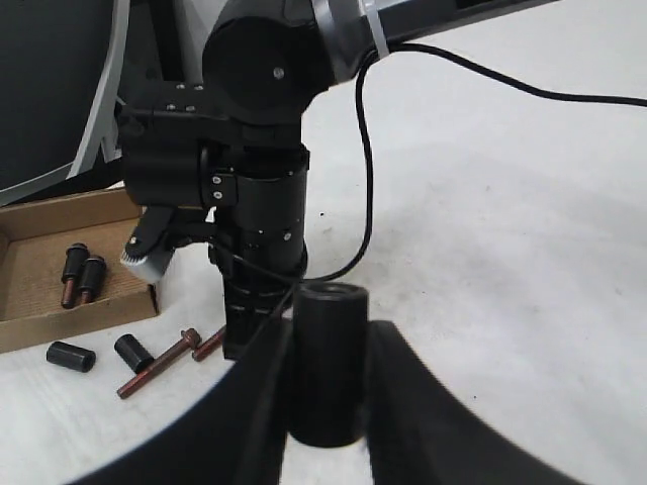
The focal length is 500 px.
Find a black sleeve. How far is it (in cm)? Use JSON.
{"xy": [327, 338], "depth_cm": 10.8}
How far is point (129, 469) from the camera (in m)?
0.060
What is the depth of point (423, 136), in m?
0.695
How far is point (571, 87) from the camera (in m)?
0.740
